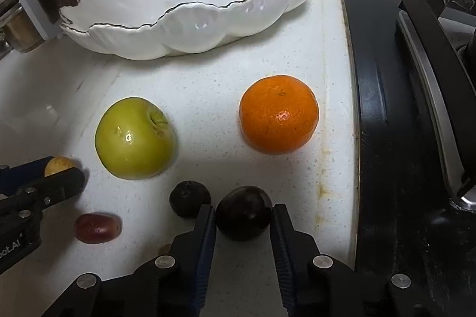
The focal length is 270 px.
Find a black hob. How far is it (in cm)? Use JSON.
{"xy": [464, 210], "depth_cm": 10.8}
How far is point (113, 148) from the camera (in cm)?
13.0
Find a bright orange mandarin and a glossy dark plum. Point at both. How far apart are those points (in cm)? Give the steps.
Bright orange mandarin: pixel (278, 110), depth: about 13.4 cm
Glossy dark plum: pixel (244, 212), depth: about 11.7 cm
Gap across the image: about 5.1 cm
Depth gap = 13.4 - 11.7 = 1.7 cm
Distance = sqrt(gap across the image^2 + depth gap^2) = sqrt(5.1^2 + 1.7^2) = 5.4 cm
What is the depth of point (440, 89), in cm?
13.0
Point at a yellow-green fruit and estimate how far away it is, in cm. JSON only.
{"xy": [135, 137], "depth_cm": 13.0}
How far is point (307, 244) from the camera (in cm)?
9.0
